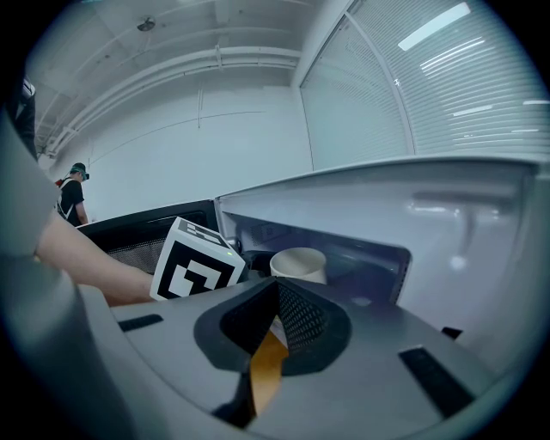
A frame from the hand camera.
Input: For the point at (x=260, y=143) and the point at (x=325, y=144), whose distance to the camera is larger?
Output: point at (x=260, y=143)
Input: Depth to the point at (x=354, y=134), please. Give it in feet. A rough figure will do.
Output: 3
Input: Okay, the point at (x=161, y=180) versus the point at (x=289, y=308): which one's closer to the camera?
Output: point at (x=289, y=308)
